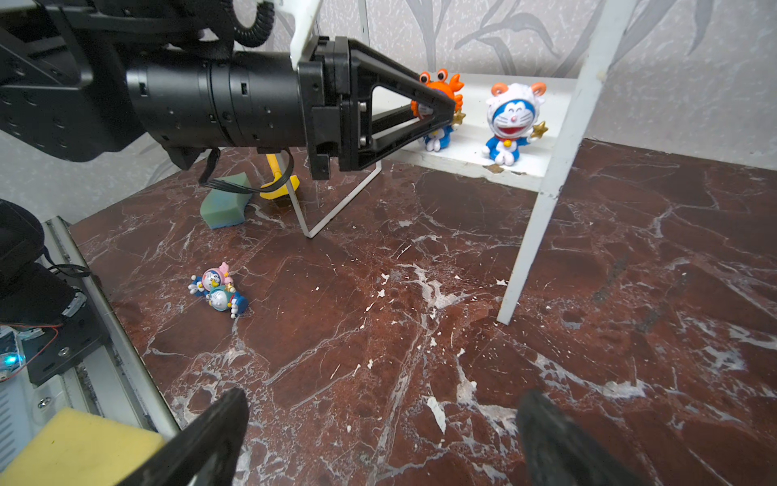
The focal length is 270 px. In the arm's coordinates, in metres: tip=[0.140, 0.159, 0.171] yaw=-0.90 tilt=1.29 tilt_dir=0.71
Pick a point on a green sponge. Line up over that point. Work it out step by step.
Green sponge: at (223, 205)
Where the gripper would land: (406, 485)
Offset right in the image ≈ -0.270 m
Offset up in the image ≈ 0.335 m
Image right, in the arm's axes = (cos(yaw), sin(yaw)) = (cos(-0.90), sin(-0.90)) = (0.622, -0.783)
Image up, in the arm's axes = (-sin(yaw), cos(yaw)) = (0.783, 0.622)
Move = offset right × image right + offset up × image up = -0.270 × (0.622, -0.783) + 0.335 × (0.783, 0.622) = (0.094, 0.420) m
New position = tip + move = (0.140, 0.159) + (0.094, 0.420) = (0.234, 0.579) m
Length of the move = √(0.094² + 0.420²) = 0.430 m
Lined up before moving (within 0.02 m)? 0.430 ≥ 0.02, so no
